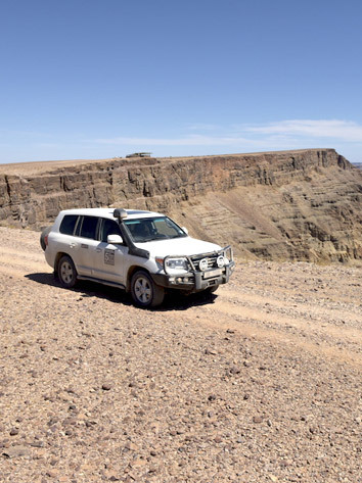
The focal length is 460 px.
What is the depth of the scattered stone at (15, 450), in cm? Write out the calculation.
Opposite edges: (2, 453), (29, 449)
True size: about 26.9 cm
Size in the image = sqrt((29 - 2)^2 + (453 - 449)^2) = 27 px
Distance = focal length * true size / size in the image = 460 * 26.9 / 27 = 458.3 cm
